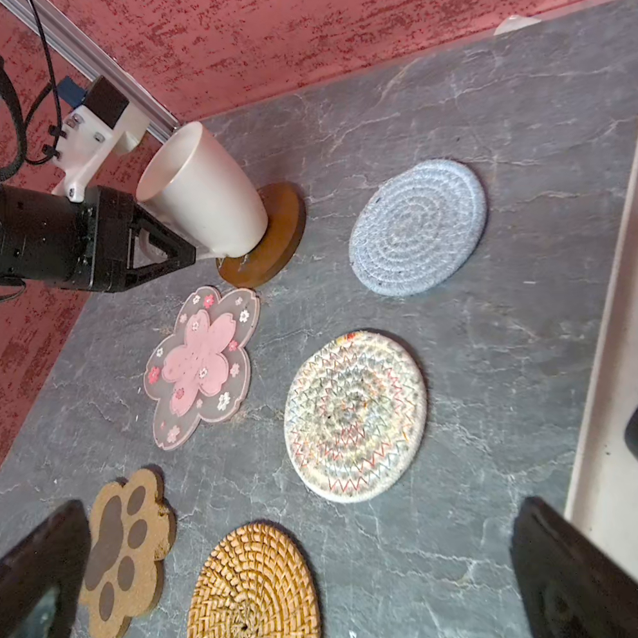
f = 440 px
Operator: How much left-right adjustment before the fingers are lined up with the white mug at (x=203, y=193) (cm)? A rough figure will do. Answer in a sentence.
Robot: The left-right offset of the white mug at (x=203, y=193) with respect to the end effector is 7 cm left.
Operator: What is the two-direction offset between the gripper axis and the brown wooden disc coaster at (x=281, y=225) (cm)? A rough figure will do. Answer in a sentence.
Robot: To line the gripper up with the brown wooden disc coaster at (x=281, y=225) in its own frame, it should move 1 cm left and 6 cm down.
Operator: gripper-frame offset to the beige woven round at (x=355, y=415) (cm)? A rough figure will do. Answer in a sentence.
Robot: Using the gripper's own axes, the move from the fingertips to the beige woven round at (x=355, y=415) is 4 cm right, 12 cm down and 16 cm forward.
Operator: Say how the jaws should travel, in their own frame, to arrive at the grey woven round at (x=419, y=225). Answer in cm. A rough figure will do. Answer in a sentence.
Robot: Using the gripper's own axes, the move from the fingertips to the grey woven round at (x=419, y=225) is 10 cm right, 2 cm down and 24 cm forward.
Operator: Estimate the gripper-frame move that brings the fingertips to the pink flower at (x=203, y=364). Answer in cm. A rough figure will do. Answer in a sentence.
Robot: Using the gripper's own axes, the move from the fingertips to the pink flower at (x=203, y=364) is 8 cm left, 16 cm down and 27 cm forward.
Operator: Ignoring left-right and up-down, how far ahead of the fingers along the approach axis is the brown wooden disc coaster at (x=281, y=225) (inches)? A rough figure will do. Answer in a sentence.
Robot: The remaining forward travel before the fingers are even with the brown wooden disc coaster at (x=281, y=225) is 13 in.
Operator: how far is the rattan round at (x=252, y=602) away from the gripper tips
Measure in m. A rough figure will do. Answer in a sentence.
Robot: The distance separating the rattan round at (x=252, y=602) from the fingertips is 0.23 m.
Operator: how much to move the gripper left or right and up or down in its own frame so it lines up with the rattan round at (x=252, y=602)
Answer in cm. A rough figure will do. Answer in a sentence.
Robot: To line the gripper up with the rattan round at (x=252, y=602) in its own frame, it should move 2 cm left and 21 cm down.
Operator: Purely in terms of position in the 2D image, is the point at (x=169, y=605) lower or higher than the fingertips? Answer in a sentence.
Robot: In the 2D image, the point at (x=169, y=605) appears lower than the fingertips.
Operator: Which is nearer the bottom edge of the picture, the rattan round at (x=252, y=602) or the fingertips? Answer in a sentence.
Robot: The rattan round at (x=252, y=602) is nearer the bottom of the picture than the fingertips.
